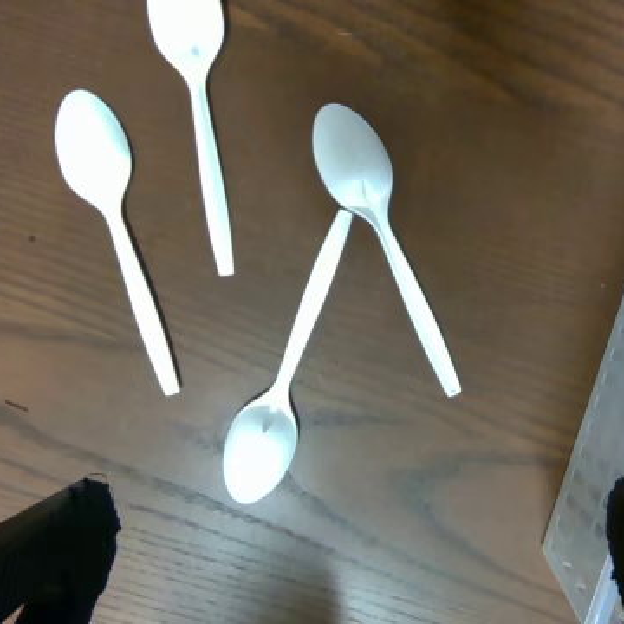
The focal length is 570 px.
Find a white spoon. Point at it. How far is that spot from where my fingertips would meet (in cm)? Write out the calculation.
Where the fingertips would meet: pixel (350, 511), depth ≈ 9.5 cm
White spoon: pixel (92, 144), depth ≈ 29.3 cm
Forward = object depth − fingertip depth = 29.3 − 9.5 = 19.8 cm
Right of the fingertips ≈ -13.7 cm
Down from the fingertips ≈ -12.1 cm
Straight-line distance = √(forward² + right² + down²) = √(19.8² + (-13.7)² + (-12.1)²) = 26.9 cm
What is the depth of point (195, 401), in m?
0.304
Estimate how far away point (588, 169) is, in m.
0.302
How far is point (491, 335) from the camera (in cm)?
30.6
